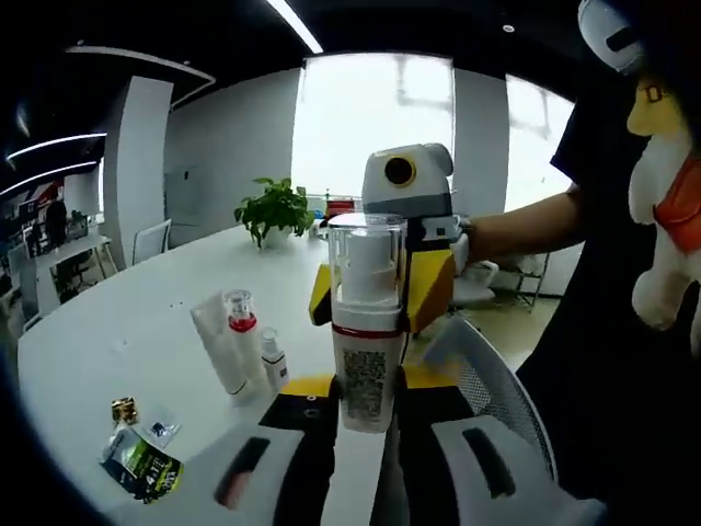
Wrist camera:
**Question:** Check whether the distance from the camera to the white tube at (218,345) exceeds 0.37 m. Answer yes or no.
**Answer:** no

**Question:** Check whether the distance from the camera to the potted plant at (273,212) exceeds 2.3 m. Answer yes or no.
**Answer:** no

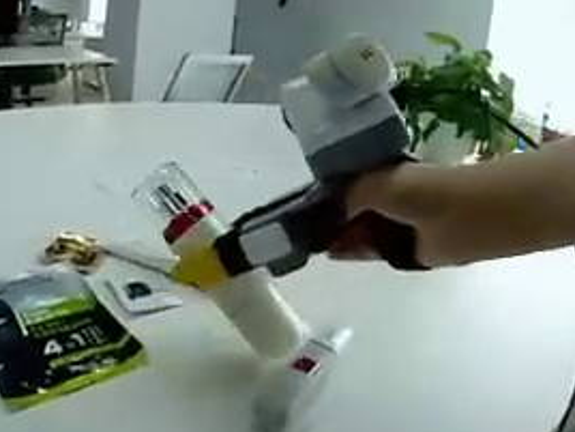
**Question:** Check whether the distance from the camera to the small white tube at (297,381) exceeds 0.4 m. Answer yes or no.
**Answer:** no

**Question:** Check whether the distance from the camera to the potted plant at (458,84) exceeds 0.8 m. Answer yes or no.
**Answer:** yes

